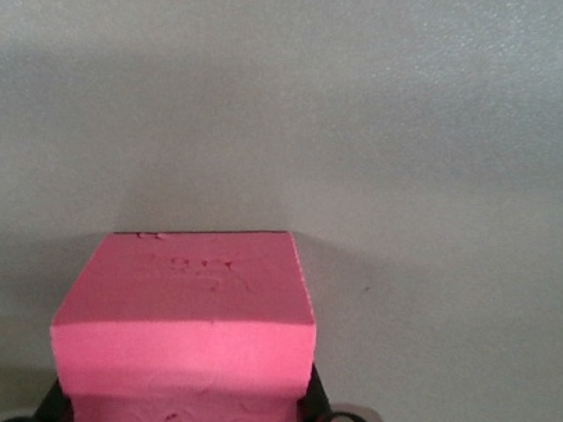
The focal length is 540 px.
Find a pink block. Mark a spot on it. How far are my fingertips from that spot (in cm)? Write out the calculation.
Where the fingertips would meet: at (191, 374), depth ≈ 16.4 cm
Pink block: at (185, 332), depth ≈ 12.1 cm
Forward = object depth - fingertip depth = 12.1 - 16.4 = -4.3 cm
Right of the fingertips ≈ 0.1 cm
Down from the fingertips ≈ -2.5 cm
Distance = √(forward² + right² + down²) = √((-4.3)² + 0.1² + (-2.5)²) = 5.0 cm
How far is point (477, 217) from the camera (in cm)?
17.4
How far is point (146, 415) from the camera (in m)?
0.126
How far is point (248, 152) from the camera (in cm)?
17.3
